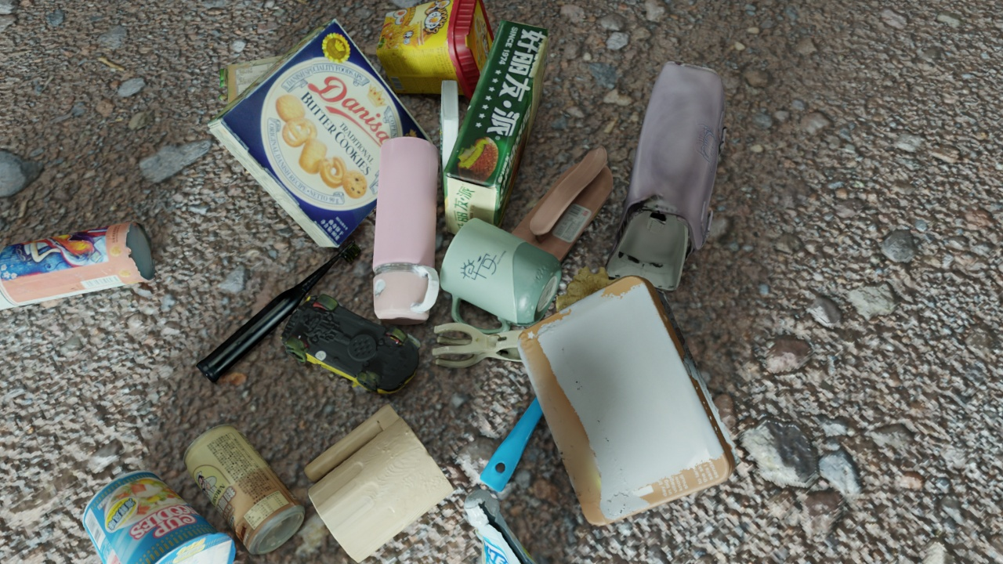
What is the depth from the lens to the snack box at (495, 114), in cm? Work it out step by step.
Edge pixels: (522, 24), (456, 233)
Physical size across the line of sight ~ 25.2 cm
Size in the image = sqrt((522 - 456)**2 + (233 - 24)**2) = 219 px
Focal length ~ 720 px
Distance from the camera = focal length * physical size / size in the image = 720 * 25.2 / 219 = 82.8 cm
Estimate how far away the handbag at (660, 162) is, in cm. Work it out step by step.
Edge pixels: (704, 67), (649, 281)
Physical size across the line of sight ~ 23.5 cm
Size in the image = sqrt((704 - 649)**2 + (281 - 67)**2) = 221 px
Distance from the camera = focal length * physical size / size in the image = 720 * 23.5 / 221 = 76.6 cm
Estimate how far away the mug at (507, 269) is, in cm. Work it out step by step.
Edge pixels: (443, 259), (549, 307)
Physical size across the line of sight ~ 12.2 cm
Size in the image = sqrt((549 - 443)**2 + (307 - 259)**2) = 116 px
Distance from the camera = focal length * physical size / size in the image = 720 * 12.2 / 116 = 75.7 cm
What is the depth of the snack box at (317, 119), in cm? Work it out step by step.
Edge pixels: (255, 80), (374, 209)
Physical size across the line of sight ~ 19.6 cm
Size in the image = sqrt((374 - 255)**2 + (209 - 80)**2) = 176 px
Distance from the camera = focal length * physical size / size in the image = 720 * 19.6 / 176 = 80.2 cm
